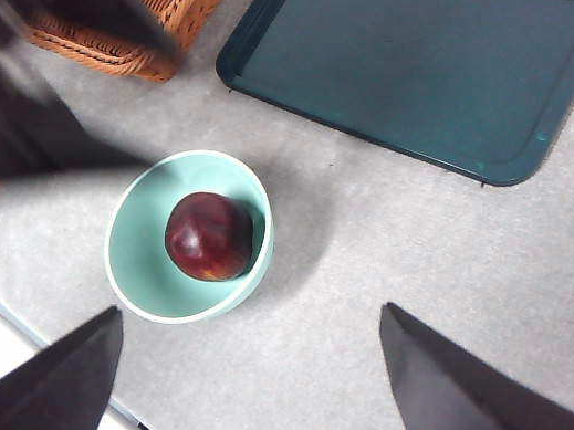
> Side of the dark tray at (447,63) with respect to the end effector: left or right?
right
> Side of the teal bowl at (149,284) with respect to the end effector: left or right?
left
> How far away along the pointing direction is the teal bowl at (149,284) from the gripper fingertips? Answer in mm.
189 mm
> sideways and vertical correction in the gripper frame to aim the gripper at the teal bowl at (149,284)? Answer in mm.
69 mm left and 102 mm down
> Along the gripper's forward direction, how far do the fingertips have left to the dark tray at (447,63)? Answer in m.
0.274 m
